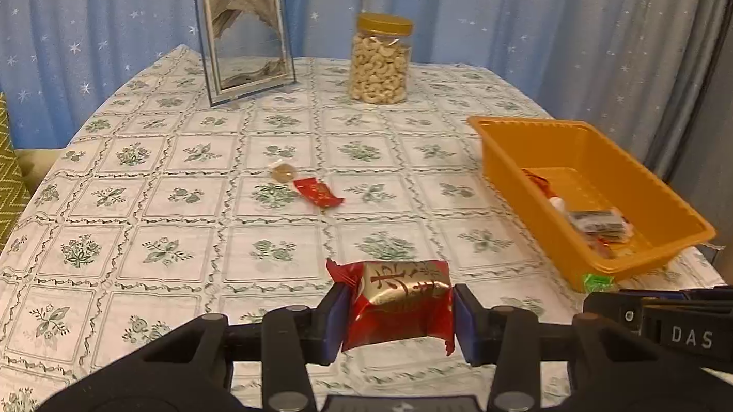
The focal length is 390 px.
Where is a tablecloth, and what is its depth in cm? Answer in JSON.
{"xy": [169, 242], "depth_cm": 30.5}
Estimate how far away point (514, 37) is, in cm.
98.6
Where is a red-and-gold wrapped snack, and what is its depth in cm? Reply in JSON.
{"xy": [401, 304], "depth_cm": 13.8}
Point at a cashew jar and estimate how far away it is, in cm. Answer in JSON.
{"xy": [380, 58], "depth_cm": 58.2}
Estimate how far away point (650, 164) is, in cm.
128.6
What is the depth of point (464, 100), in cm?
68.1
